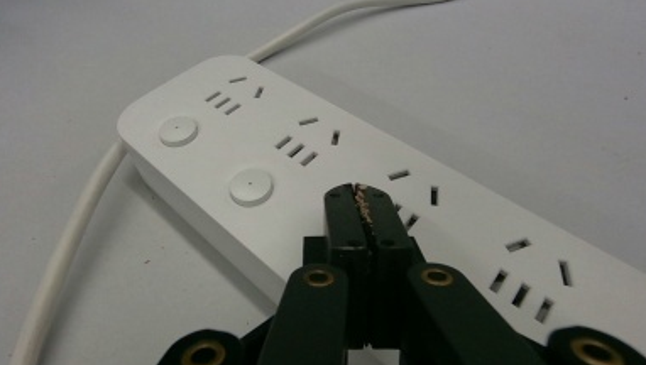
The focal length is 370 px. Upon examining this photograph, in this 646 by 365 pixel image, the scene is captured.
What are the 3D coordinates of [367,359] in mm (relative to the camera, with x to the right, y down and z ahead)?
(10, 40, 82)

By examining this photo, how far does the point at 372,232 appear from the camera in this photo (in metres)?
0.078

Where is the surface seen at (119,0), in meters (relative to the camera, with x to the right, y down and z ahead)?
(-0.151, -0.135, 0.268)

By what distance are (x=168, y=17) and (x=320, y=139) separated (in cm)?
18.4

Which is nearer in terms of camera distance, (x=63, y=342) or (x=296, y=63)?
(x=63, y=342)

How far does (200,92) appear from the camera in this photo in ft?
0.507

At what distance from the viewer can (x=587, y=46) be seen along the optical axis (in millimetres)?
221

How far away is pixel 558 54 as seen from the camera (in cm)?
21.6

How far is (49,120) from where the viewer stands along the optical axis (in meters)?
0.191

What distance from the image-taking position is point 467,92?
0.198 meters

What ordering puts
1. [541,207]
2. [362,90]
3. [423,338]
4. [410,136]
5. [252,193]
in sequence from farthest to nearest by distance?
[362,90] > [410,136] > [541,207] > [252,193] > [423,338]

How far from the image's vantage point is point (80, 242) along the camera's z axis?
0.147 meters

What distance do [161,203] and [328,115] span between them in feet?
0.266

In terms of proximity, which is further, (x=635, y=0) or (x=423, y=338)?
(x=635, y=0)

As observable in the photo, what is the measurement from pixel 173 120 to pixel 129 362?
86mm

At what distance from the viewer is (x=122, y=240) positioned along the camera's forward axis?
14.7 centimetres

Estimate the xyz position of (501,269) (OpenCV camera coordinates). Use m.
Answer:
(0.051, 0.025, 0.105)

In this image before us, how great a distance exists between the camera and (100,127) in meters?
0.187

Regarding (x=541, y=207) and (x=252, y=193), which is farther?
(x=541, y=207)

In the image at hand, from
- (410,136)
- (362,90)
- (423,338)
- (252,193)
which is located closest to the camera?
(423,338)

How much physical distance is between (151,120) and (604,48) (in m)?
0.255

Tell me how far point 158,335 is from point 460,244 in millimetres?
104

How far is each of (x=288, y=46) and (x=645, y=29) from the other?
0.223 metres
